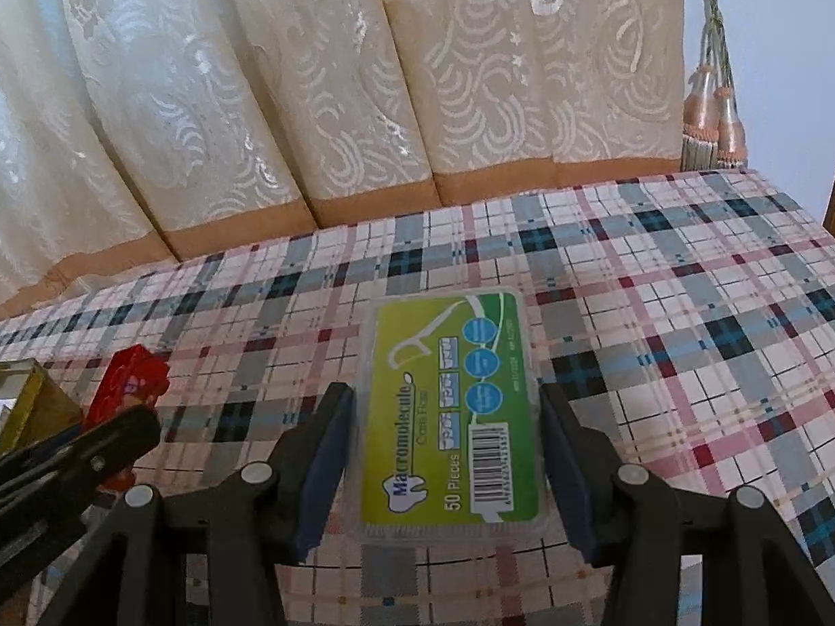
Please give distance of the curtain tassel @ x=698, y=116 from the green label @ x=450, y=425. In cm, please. 33.8
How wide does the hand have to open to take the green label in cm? 4.3
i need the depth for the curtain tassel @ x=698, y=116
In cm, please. 28.6
